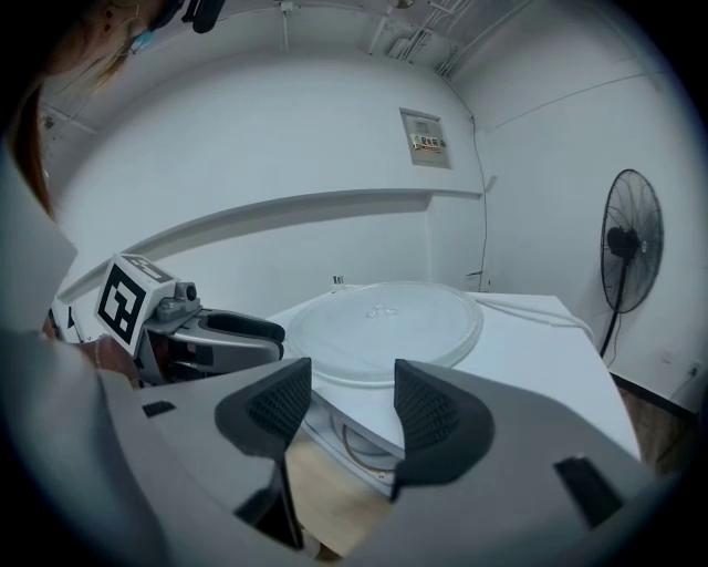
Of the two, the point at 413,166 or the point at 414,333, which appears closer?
the point at 414,333

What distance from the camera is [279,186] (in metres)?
0.93

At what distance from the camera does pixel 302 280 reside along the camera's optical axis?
3.923 feet

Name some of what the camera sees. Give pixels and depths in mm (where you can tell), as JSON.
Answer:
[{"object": "roller ring", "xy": [361, 443]}, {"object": "plate", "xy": [381, 320], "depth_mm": 216}]

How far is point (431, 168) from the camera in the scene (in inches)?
45.65

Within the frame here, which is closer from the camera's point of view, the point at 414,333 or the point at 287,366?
the point at 287,366

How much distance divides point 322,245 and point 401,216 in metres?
0.68

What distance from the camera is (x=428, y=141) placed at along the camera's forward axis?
1.15m

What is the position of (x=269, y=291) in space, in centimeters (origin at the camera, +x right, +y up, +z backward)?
(-62.5, -10.0, -114.6)

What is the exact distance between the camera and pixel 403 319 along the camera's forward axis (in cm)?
20.8

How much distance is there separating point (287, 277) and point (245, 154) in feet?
2.96

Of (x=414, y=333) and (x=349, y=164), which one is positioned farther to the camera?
(x=349, y=164)

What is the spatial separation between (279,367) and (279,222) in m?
1.20

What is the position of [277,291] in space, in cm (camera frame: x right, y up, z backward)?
(-56.8, -10.0, -116.0)

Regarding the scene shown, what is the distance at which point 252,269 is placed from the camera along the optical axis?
109.1 centimetres

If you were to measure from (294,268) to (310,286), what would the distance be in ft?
0.57

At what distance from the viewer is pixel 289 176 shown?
933mm

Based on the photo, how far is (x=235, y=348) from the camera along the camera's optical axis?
0.12 m
